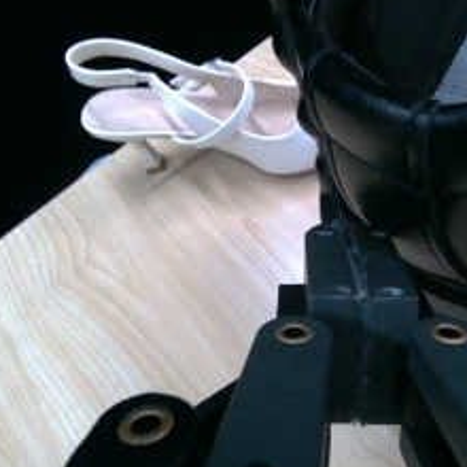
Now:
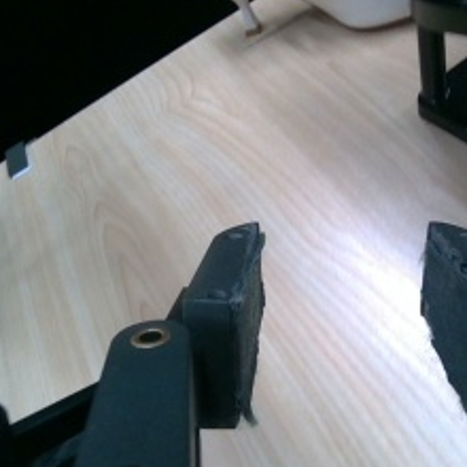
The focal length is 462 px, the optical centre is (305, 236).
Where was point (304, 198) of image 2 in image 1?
hidden
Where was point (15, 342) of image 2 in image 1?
out of view
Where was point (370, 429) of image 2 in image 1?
out of view
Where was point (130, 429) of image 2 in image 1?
on the gripper
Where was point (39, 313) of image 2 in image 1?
out of view
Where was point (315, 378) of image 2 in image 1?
out of view
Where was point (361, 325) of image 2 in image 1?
out of view
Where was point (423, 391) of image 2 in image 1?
out of view
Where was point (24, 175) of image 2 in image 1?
out of view
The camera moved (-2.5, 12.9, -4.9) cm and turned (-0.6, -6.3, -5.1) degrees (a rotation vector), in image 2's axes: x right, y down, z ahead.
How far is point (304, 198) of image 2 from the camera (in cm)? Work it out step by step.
Same point in image 1: hidden, so can't triangulate
Depth by eye: about 31.1 cm
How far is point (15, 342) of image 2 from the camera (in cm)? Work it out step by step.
Same point in image 1: out of view, so can't triangulate
Depth by eye: about 31.3 cm
